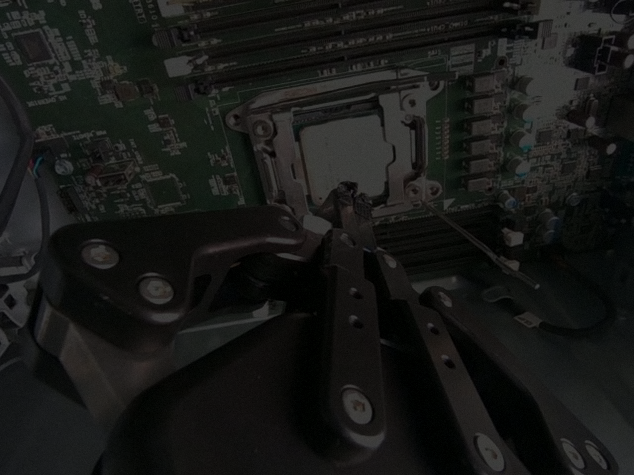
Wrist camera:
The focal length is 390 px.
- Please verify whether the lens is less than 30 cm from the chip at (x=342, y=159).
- Yes.
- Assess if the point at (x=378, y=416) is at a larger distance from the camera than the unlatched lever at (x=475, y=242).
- No.
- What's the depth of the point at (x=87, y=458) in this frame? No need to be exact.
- 18 cm.
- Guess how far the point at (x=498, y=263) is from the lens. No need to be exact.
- 22 cm.
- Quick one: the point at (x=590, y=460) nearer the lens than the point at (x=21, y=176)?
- Yes.
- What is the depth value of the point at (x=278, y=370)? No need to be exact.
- 7 cm.
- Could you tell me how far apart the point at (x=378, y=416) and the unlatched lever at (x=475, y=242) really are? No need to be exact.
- 18 cm.
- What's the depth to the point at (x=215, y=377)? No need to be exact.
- 7 cm.
